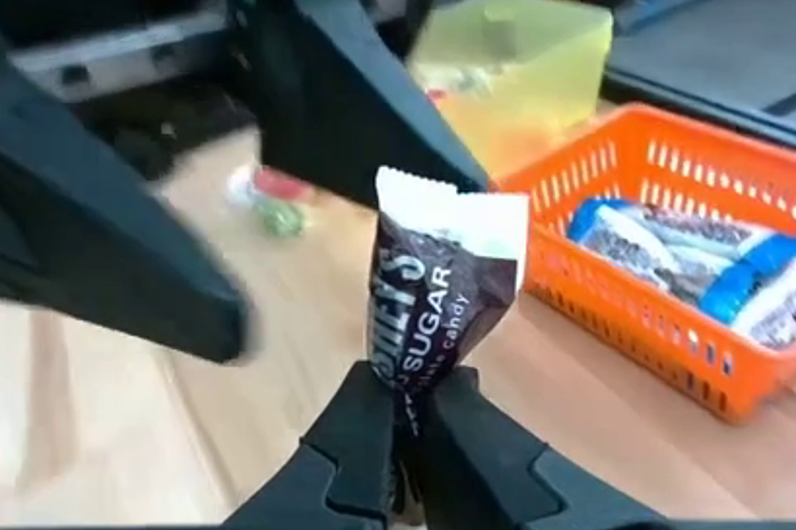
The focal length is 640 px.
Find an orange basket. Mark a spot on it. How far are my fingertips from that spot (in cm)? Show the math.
Where the fingertips would meet: pixel (422, 402), depth ~ 10.9 cm
Orange basket: pixel (659, 160), depth ~ 33.0 cm
Forward = object depth - fingertip depth = 33.0 - 10.9 = 22.1 cm
Right of the fingertips ~ 14.5 cm
Down from the fingertips ~ -8.9 cm
Straight-line distance = sqrt(forward**2 + right**2 + down**2) = sqrt(22.1**2 + 14.5**2 + (-8.9)**2) = 27.9 cm
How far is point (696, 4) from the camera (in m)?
2.576
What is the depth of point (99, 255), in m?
0.087
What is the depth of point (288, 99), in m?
0.141
